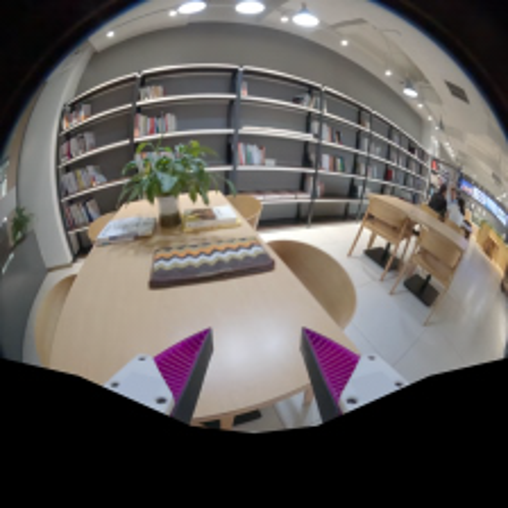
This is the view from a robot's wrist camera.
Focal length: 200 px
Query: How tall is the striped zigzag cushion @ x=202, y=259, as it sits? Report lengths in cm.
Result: Roughly 2.1 cm.
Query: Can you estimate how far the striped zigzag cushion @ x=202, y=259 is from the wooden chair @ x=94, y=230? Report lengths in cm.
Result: Roughly 80.7 cm.
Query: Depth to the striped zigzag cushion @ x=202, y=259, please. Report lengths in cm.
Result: Roughly 56.9 cm.
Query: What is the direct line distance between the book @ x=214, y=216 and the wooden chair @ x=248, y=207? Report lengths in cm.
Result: Roughly 51.2 cm.
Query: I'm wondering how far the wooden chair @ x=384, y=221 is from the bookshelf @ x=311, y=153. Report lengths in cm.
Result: Roughly 135.5 cm.
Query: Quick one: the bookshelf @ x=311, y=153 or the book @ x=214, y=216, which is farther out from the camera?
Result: The bookshelf.
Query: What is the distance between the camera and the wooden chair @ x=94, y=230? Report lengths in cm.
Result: Roughly 83.0 cm.
